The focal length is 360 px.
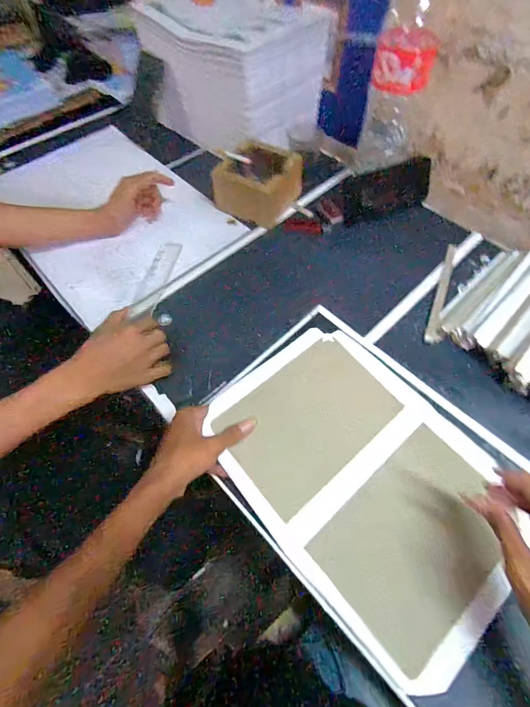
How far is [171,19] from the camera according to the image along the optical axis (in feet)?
2.18

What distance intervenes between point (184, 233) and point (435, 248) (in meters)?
0.44

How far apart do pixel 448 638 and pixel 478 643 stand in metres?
0.03

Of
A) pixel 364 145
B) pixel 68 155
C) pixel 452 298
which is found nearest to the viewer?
pixel 452 298

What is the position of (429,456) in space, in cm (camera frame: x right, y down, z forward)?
(20.1, 12.4, 43.8)

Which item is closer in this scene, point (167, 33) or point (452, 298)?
point (452, 298)

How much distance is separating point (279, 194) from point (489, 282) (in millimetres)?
372

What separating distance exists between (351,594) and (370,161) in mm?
670

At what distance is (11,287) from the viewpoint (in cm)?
58.7

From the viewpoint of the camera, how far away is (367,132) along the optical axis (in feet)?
2.06

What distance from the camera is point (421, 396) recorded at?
0.47 metres

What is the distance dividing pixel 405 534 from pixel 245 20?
2.910ft

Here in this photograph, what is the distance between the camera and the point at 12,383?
0.57 m

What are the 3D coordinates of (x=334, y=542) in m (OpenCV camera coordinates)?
(0.078, 0.208, 0.401)

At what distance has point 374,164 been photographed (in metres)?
0.64

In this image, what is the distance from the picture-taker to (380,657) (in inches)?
13.79

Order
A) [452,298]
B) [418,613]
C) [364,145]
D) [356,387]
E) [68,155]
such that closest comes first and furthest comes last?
[418,613], [356,387], [452,298], [364,145], [68,155]

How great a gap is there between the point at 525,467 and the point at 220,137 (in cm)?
76.0

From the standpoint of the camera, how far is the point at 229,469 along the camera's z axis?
412mm

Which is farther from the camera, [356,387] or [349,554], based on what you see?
[356,387]

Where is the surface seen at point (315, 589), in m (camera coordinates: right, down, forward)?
(0.053, 0.243, 0.377)

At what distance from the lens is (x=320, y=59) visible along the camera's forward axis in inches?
25.93

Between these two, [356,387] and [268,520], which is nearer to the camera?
[268,520]
